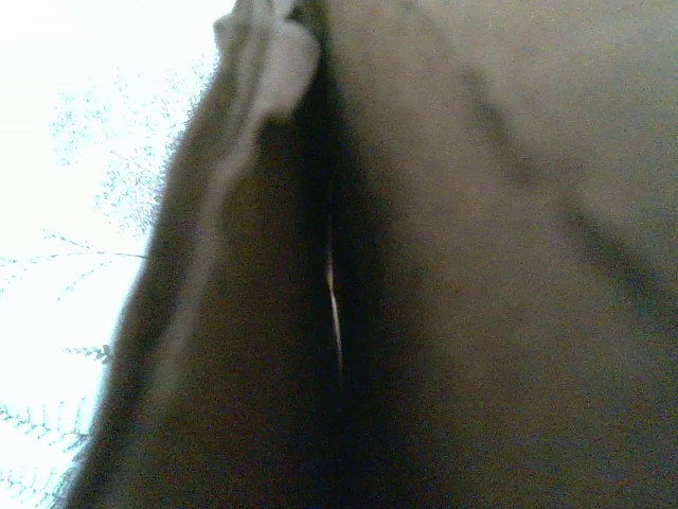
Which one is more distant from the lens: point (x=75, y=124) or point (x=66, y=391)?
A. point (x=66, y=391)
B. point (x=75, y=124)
B. point (x=75, y=124)
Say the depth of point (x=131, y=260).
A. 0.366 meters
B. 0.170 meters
B. 0.170 meters
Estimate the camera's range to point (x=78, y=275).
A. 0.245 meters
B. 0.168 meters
B. 0.168 meters
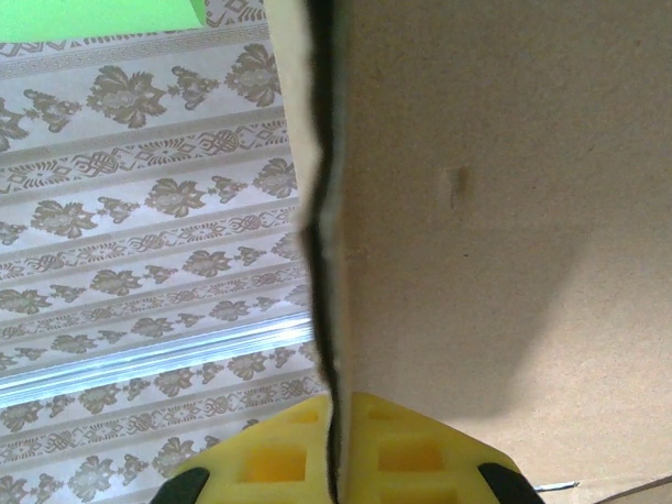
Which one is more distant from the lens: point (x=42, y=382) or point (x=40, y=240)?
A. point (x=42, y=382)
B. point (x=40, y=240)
A. point (x=42, y=382)
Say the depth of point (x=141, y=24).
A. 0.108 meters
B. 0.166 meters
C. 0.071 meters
A. 0.108 meters
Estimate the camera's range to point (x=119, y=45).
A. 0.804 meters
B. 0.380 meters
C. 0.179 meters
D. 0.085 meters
B. 0.380 meters
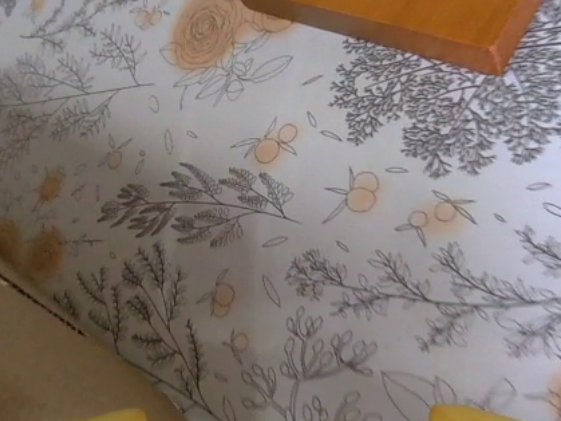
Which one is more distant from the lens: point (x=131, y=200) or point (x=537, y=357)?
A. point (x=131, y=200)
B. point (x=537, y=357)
A. point (x=131, y=200)
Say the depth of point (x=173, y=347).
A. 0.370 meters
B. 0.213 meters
B. 0.213 meters
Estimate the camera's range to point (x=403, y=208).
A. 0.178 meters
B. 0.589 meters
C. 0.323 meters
A. 0.178 meters
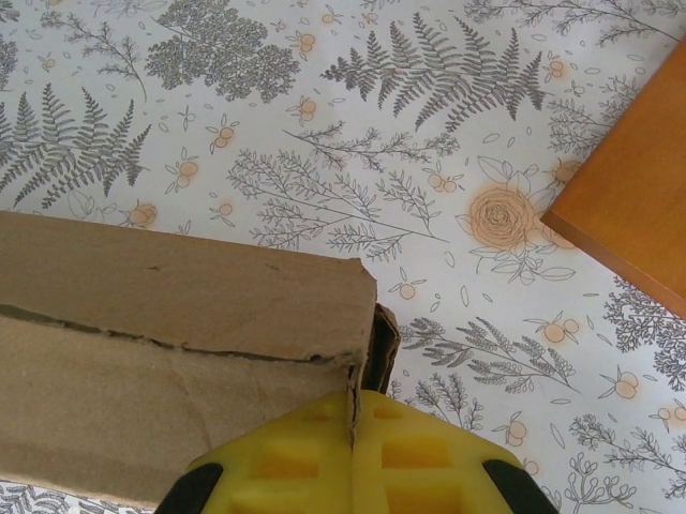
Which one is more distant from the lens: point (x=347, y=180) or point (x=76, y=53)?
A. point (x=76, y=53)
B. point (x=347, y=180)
A. point (x=76, y=53)
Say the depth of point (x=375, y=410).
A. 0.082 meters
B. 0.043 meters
A. 0.082 meters
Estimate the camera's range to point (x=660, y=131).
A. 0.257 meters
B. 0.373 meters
A. 0.257 meters
